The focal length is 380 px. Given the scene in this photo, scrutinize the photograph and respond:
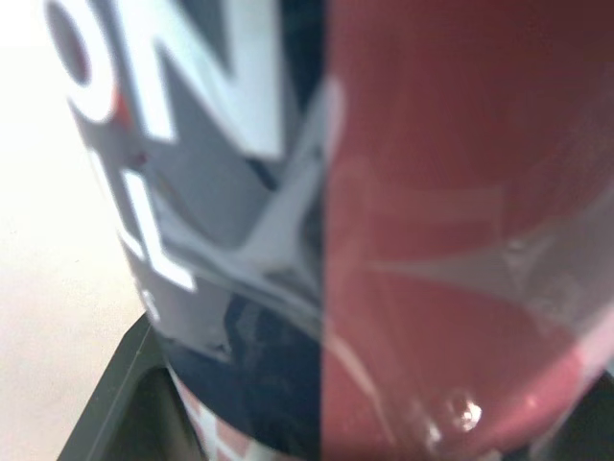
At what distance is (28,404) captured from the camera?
0.12 metres

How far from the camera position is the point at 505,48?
3.0 cm

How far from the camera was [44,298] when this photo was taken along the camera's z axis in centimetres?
13.2

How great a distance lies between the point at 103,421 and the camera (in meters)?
0.06

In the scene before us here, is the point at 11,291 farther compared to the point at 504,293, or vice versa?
the point at 11,291

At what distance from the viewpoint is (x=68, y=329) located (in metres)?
0.13

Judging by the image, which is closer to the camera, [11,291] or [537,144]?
[537,144]

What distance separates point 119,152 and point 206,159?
0.54 inches

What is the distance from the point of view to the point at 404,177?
4.0cm

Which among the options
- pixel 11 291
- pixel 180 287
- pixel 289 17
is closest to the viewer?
pixel 289 17

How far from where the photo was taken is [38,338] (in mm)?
128

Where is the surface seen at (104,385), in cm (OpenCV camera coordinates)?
(-3.3, 2.5, 6.1)

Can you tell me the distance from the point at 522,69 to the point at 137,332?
0.07 m

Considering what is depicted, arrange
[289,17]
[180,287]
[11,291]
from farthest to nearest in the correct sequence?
[11,291]
[180,287]
[289,17]

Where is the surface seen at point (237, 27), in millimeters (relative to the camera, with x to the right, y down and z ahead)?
(-5, -16, 29)

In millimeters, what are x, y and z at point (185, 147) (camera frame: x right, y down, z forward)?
(-14, -9, 42)

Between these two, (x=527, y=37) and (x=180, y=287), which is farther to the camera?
(x=180, y=287)

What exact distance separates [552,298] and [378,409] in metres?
0.03

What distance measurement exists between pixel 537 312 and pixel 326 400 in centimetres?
3.0

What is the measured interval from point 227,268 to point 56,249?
0.393 feet

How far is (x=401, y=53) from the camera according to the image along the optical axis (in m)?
0.03

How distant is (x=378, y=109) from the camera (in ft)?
0.12
